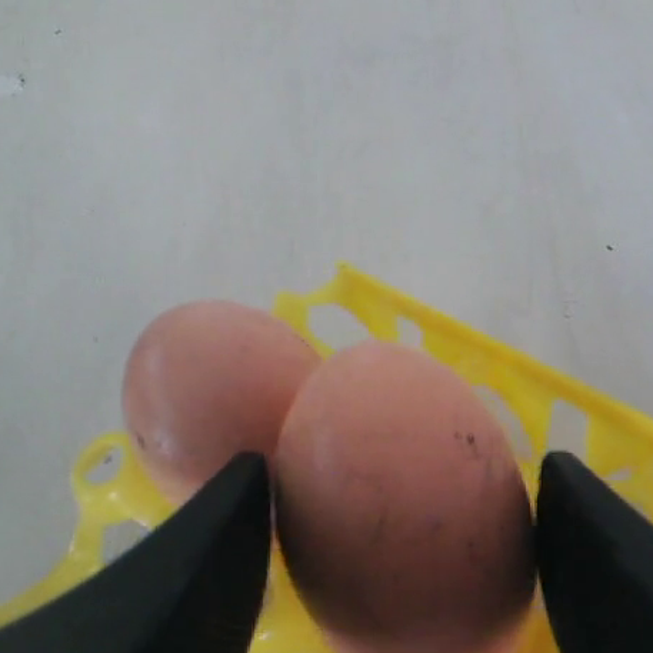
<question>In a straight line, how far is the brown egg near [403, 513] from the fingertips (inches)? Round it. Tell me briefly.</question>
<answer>From the fingertips, the distance to the brown egg near [403, 513] comes to 1 in.</answer>
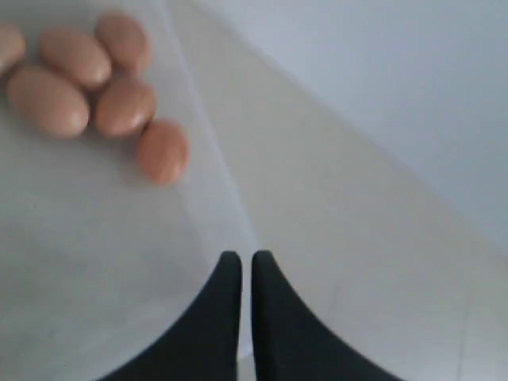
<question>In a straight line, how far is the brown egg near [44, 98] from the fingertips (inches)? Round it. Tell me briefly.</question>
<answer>From the fingertips, the distance to the brown egg near [44, 98] comes to 9 in.</answer>
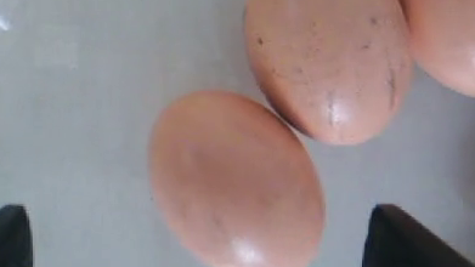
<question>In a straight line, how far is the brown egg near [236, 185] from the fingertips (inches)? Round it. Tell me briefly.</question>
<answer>From the fingertips, the distance to the brown egg near [236, 185] comes to 1 in.</answer>
